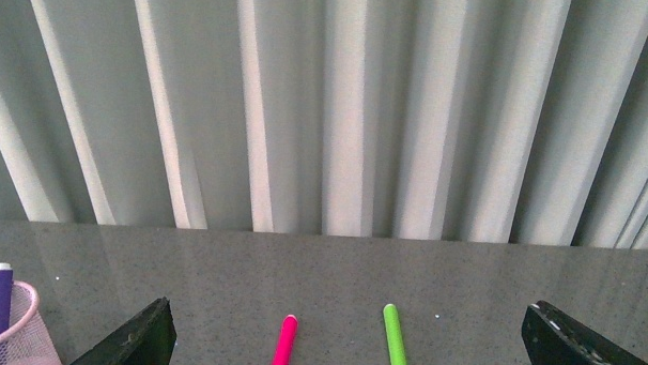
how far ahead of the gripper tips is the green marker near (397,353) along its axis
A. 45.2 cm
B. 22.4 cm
B
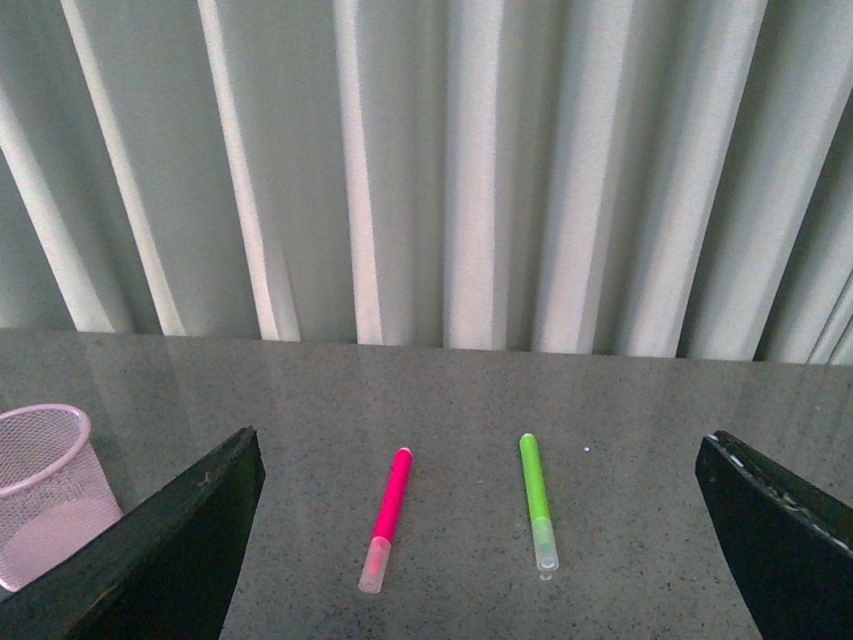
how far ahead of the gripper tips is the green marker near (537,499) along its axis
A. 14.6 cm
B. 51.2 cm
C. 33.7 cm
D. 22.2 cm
D
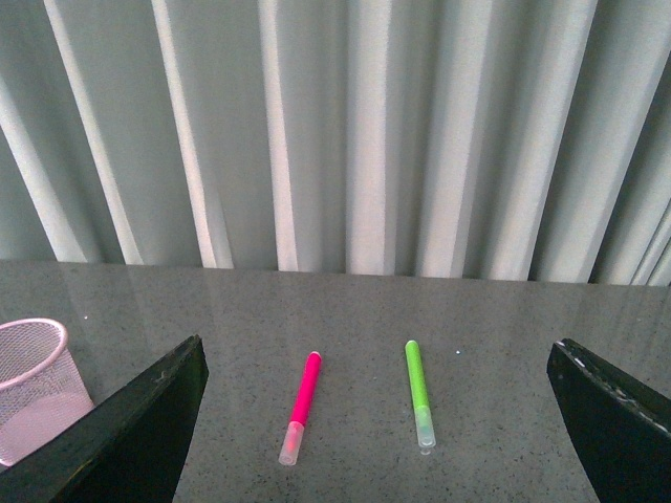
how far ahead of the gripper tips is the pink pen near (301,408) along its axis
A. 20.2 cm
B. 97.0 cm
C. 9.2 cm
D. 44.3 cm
A
